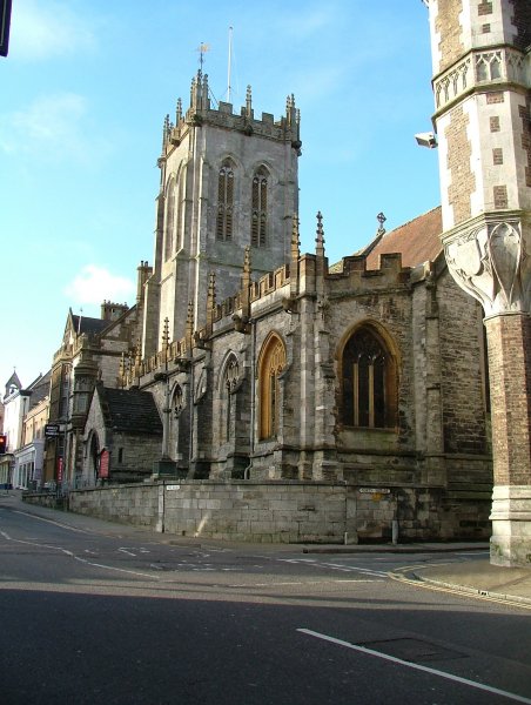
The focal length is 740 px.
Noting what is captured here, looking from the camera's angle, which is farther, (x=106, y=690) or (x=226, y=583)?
(x=226, y=583)

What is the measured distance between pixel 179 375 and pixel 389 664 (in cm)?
3410

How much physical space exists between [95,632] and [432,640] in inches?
130

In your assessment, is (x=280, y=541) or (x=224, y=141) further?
(x=224, y=141)

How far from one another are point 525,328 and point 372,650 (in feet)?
30.6

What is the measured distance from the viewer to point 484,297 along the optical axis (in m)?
14.9

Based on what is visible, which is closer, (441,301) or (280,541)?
(280,541)

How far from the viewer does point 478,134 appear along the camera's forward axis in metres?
15.0

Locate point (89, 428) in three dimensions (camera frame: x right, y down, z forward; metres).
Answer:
(-10.62, 4.58, 44.69)

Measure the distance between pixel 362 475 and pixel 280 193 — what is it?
34.0m

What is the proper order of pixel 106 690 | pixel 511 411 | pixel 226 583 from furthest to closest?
pixel 511 411, pixel 226 583, pixel 106 690

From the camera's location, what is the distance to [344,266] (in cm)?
2755

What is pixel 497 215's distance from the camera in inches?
570

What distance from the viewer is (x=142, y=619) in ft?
25.5

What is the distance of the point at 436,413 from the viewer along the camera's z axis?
2602 cm

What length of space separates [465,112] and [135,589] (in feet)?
37.7

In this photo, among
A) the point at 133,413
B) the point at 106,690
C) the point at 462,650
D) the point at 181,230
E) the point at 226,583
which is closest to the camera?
the point at 106,690

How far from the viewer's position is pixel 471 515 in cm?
2536

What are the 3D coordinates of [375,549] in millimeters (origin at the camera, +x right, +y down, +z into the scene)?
(3088, 5532, 20766)

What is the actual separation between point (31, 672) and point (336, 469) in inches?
784

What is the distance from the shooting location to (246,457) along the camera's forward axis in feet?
96.9

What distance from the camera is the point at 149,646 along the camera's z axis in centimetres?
646

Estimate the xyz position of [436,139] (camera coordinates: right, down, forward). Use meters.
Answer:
(3.94, -4.91, 17.02)
